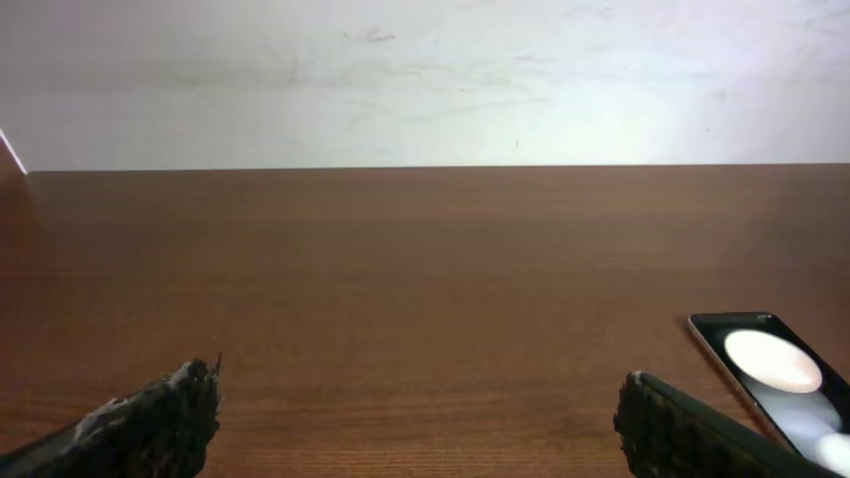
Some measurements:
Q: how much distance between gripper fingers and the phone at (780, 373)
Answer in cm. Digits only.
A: 32
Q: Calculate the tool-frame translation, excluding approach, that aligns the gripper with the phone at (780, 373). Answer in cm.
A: right by 25, down by 14
